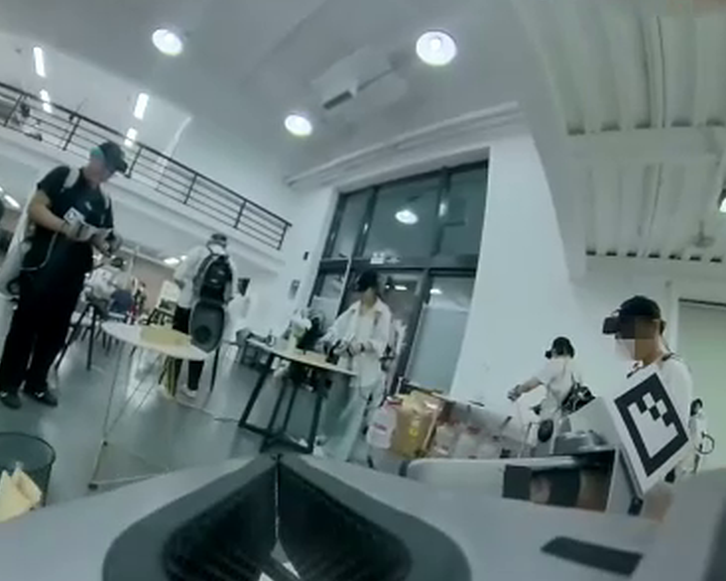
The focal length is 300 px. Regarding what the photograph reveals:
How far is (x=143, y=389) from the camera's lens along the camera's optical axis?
211.8 centimetres

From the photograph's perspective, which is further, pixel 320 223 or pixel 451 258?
pixel 320 223

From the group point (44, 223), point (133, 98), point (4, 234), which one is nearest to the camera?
point (44, 223)

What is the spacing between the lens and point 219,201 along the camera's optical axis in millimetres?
5378

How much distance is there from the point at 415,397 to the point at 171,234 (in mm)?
5018

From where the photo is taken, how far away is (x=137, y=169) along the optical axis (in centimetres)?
428.0

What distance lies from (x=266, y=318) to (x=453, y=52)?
18.773ft

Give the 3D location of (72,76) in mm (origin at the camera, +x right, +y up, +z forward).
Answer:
(-4829, 4057, 3002)

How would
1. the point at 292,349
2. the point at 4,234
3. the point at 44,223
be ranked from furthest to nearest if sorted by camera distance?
the point at 4,234
the point at 292,349
the point at 44,223

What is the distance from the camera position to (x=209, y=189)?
5232 millimetres

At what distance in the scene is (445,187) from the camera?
4.969m

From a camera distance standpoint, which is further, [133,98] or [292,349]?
[133,98]

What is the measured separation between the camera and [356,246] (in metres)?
5.859

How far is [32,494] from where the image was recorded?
0.334 feet

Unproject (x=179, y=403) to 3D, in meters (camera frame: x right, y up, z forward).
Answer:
(-1.602, -1.043, 2.222)

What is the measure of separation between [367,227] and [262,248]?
7.360 feet

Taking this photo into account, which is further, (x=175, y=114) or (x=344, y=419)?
(x=175, y=114)

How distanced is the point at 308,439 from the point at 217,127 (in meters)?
6.169

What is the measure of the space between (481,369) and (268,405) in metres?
2.526

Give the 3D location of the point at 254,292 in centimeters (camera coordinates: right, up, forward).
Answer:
(-244.0, -3.8, 647.0)

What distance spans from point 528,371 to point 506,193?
2.253m

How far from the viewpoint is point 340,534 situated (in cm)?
7.3

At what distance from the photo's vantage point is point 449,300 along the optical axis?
4.470 metres
